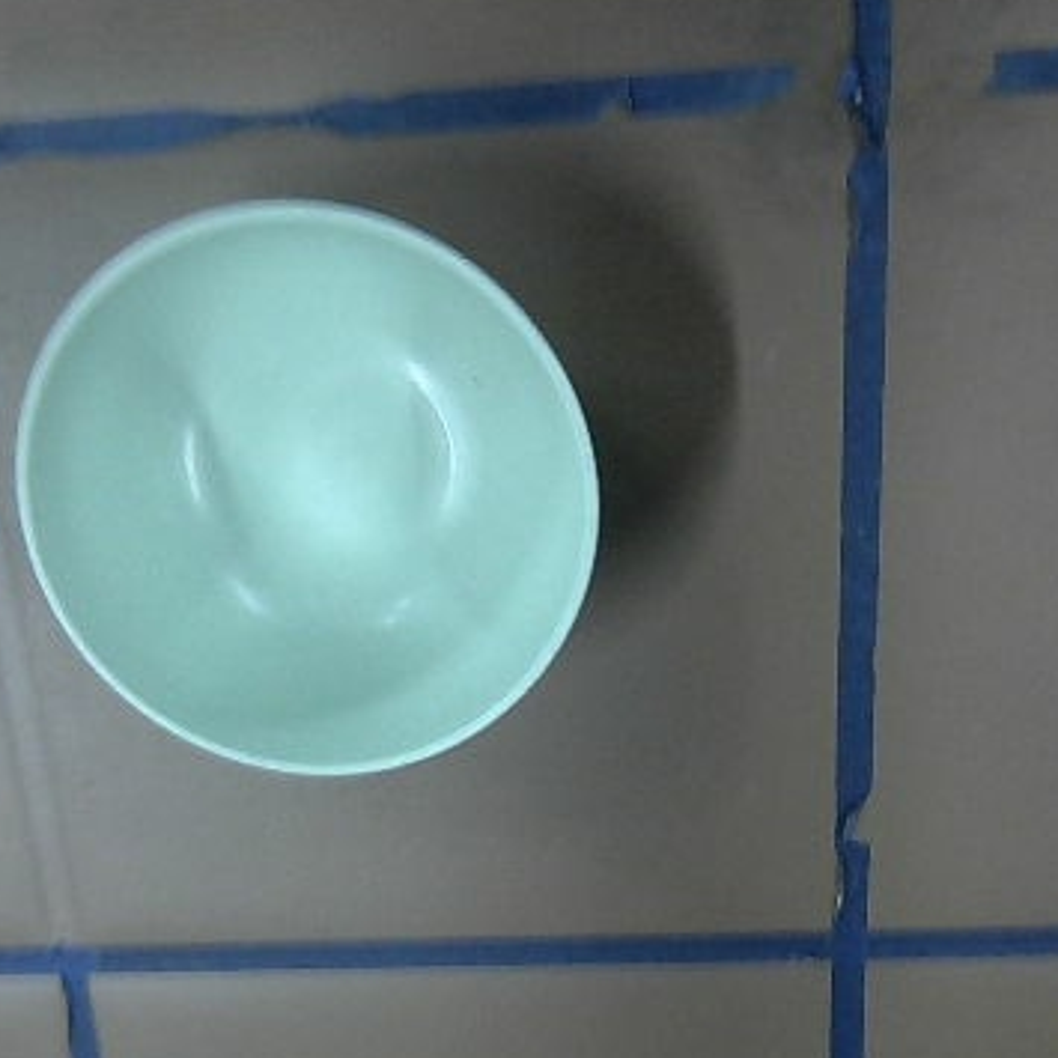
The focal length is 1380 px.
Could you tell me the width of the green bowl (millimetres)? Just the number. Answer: 137
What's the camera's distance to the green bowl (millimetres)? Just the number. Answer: 367
